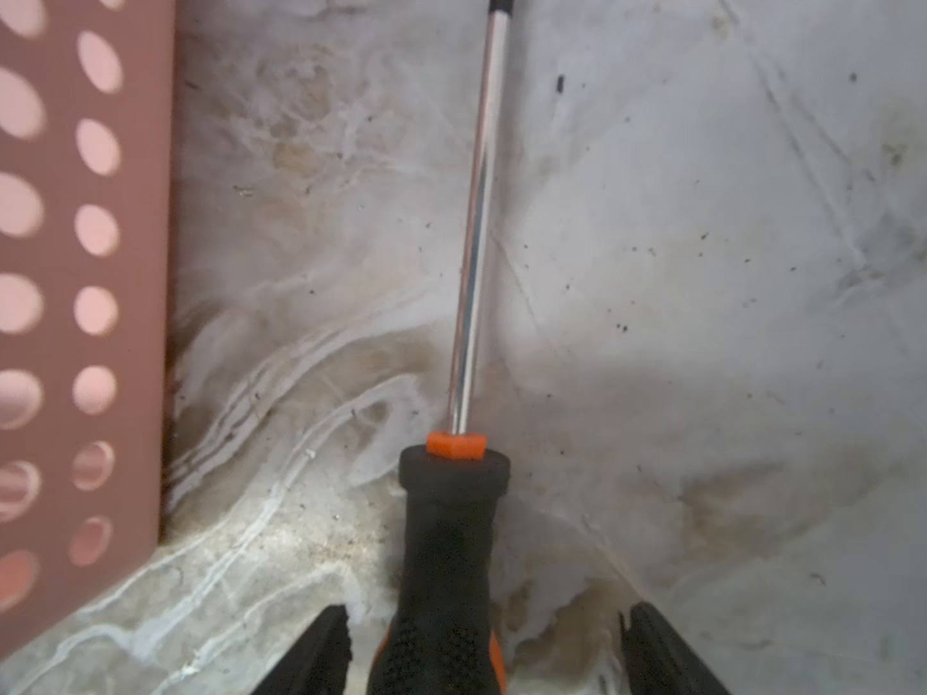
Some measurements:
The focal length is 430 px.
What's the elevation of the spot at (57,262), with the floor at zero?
About 3.2cm
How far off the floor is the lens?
About 10.7cm
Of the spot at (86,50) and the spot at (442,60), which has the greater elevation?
The spot at (86,50)
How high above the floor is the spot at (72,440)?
About 2.8cm
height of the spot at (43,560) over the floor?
About 3.2cm
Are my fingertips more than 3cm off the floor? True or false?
False
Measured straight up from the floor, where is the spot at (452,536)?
About 2.1cm
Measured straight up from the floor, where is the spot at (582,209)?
About 0.0cm
